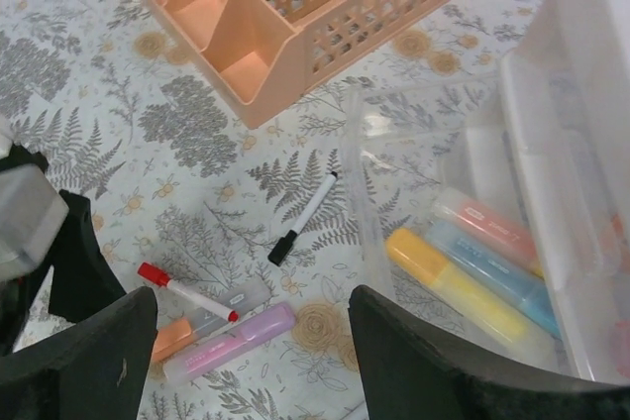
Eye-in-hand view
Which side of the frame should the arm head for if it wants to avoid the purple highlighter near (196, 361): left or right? right
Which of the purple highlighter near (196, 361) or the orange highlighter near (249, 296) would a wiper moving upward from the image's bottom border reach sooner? the purple highlighter
